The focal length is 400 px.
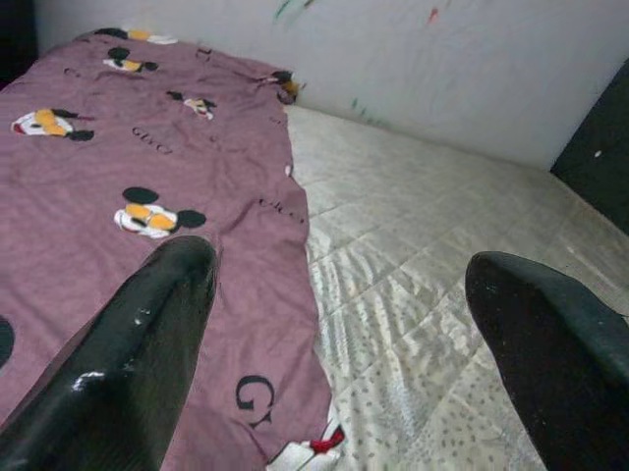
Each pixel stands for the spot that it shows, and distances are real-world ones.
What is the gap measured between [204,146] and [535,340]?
855 mm

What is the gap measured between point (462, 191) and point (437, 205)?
0.19m

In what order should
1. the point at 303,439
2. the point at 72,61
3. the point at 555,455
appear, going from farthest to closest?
the point at 72,61 > the point at 303,439 > the point at 555,455

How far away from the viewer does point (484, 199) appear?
116.5 centimetres

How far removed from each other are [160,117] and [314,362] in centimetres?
70.3

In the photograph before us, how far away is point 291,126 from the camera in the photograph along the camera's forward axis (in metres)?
1.18

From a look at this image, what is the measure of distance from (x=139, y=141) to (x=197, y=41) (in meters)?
0.60

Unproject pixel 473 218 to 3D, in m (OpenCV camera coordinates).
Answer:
(0.411, -0.045, 1.029)

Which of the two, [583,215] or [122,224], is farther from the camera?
[583,215]

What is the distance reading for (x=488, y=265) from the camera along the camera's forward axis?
0.09m

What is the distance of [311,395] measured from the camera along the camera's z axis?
433 mm

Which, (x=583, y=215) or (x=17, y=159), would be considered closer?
(x=17, y=159)

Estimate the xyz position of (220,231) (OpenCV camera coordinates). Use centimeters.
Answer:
(-15.5, -0.7, 63.9)

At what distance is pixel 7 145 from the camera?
67.3 centimetres

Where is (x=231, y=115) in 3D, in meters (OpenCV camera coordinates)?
(-0.224, -0.318, 1.039)

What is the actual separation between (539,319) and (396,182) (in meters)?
1.03

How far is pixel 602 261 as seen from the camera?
3.468ft

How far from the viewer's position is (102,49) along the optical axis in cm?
106.4

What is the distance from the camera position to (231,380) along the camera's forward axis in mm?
434

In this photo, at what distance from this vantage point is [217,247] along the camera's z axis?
0.60 metres

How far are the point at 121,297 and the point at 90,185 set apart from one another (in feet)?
2.22

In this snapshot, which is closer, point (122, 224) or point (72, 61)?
point (122, 224)

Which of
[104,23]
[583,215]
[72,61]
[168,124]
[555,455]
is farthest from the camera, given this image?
[583,215]
